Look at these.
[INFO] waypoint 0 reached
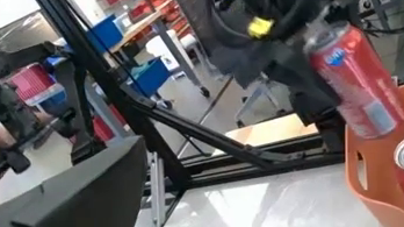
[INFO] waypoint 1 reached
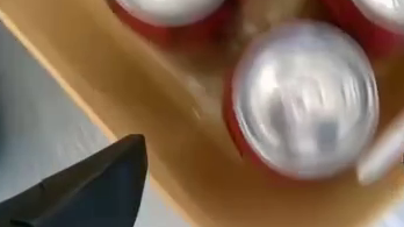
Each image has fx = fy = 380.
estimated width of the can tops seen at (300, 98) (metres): 0.062
